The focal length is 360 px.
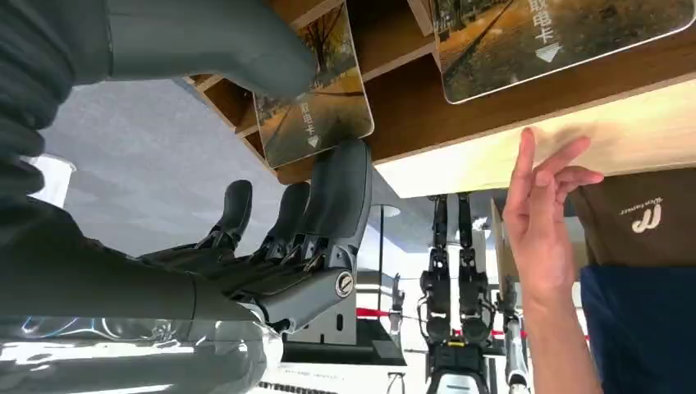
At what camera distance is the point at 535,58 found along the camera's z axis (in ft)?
0.28

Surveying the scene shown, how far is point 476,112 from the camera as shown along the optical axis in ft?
0.39

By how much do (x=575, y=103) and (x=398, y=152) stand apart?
58mm

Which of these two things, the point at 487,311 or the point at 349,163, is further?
the point at 487,311

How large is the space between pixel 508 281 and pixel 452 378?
27.76 inches

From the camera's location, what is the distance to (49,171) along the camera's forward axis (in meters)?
2.09

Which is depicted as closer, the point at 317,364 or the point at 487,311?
the point at 317,364

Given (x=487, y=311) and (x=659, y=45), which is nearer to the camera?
(x=659, y=45)

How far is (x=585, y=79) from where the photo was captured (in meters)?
0.10

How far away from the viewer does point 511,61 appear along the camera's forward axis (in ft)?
0.29

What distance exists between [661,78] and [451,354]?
74.27 inches

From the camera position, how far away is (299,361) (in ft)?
3.27

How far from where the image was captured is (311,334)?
3.434 ft

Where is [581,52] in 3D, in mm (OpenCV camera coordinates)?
(53, -34, 80)

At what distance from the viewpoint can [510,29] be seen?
0.09 metres

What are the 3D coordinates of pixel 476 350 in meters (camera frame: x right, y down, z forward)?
(0.629, 0.743, 1.739)

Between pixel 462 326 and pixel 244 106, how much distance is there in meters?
1.90

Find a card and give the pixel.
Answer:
(313, 107)
